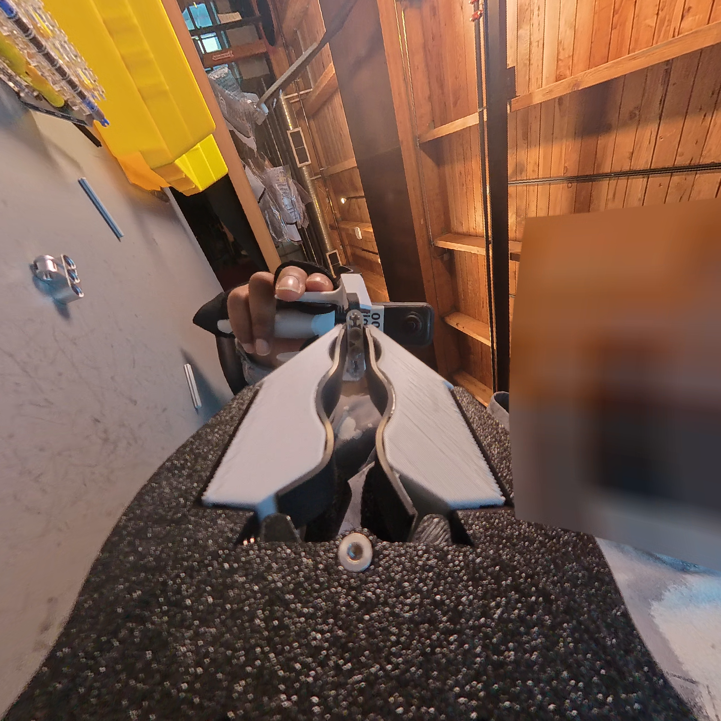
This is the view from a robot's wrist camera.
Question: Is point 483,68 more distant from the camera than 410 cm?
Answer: no

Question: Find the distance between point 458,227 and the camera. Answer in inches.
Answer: 162.1 in

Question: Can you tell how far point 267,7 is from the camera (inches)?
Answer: 137.6 in

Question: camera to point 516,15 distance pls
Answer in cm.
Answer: 241.2 cm

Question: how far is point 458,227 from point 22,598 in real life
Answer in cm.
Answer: 467.7 cm

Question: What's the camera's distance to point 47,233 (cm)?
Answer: 14.7 cm

